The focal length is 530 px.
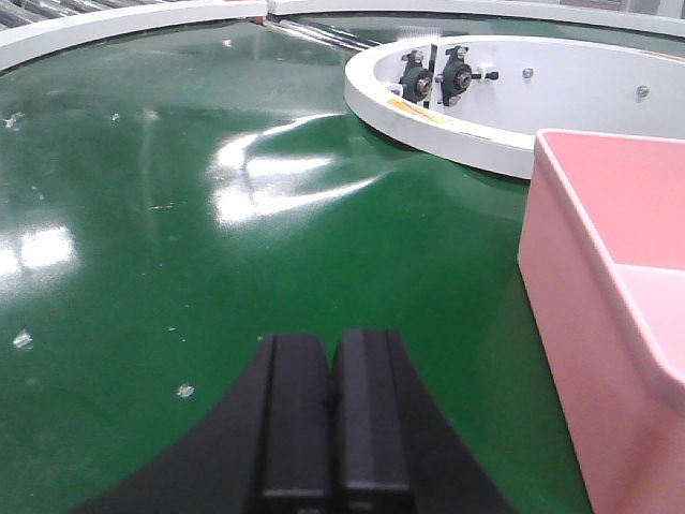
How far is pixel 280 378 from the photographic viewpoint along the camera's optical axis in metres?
0.100

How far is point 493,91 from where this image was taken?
1.030m

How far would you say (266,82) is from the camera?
2.573 feet

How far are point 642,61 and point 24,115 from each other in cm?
95.7

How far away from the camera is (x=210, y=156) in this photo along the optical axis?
545 millimetres

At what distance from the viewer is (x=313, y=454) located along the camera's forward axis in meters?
0.084

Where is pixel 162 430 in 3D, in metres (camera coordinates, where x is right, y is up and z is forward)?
(-0.089, -0.086, 0.268)

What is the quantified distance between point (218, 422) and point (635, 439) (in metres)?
0.178

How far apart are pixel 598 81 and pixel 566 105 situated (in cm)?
6.6

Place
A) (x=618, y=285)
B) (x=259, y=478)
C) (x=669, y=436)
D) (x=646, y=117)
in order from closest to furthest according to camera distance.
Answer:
(x=259, y=478) < (x=669, y=436) < (x=618, y=285) < (x=646, y=117)

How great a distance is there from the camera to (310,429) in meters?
0.088

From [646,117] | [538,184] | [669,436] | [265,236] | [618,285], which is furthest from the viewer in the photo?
[646,117]

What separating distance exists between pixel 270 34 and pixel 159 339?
2.973 feet

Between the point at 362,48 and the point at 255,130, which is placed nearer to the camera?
the point at 255,130

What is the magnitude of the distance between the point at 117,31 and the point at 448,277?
2.932 ft

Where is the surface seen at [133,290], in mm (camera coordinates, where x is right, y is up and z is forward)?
(-140, -22, 355)

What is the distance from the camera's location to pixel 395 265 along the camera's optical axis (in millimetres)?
399

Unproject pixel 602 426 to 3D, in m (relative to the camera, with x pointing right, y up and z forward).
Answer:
(0.110, -0.072, 0.233)

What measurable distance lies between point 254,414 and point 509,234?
391 millimetres

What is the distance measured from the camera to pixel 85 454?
0.832ft

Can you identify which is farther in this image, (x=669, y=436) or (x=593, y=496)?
(x=593, y=496)

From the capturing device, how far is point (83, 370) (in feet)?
0.969

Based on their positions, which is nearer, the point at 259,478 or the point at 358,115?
the point at 259,478
